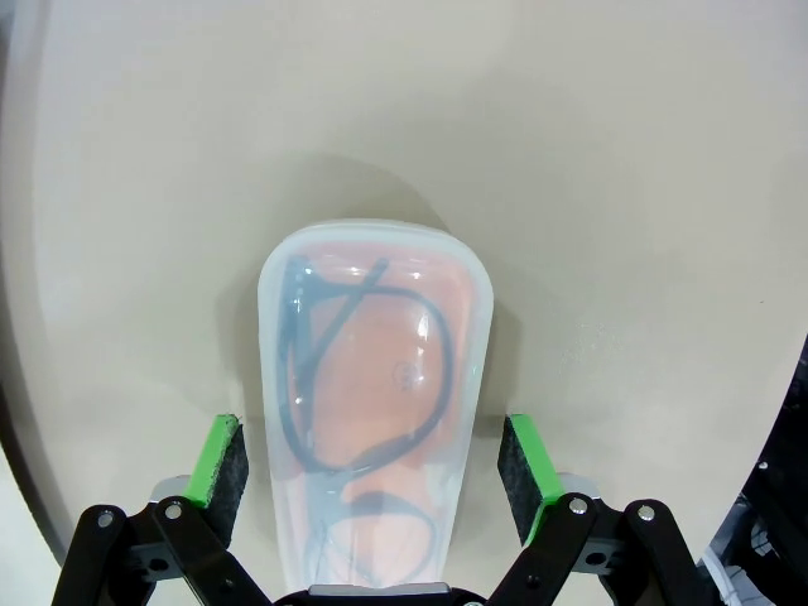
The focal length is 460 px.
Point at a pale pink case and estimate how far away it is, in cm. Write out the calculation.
Location: (375, 380)
Opposite edges: (264, 405), (477, 402)
Size in the image = sqrt((477 - 264)**2 + (405 - 402)**2) = 213 px
True size ~ 6.8 cm
Depth = focal length * true size / size in the image = 460 * 6.8 / 213 = 14.7 cm
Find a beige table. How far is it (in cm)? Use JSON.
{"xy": [606, 190], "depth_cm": 12.8}
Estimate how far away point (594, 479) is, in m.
0.169
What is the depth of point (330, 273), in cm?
12.5
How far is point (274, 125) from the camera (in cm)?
12.0
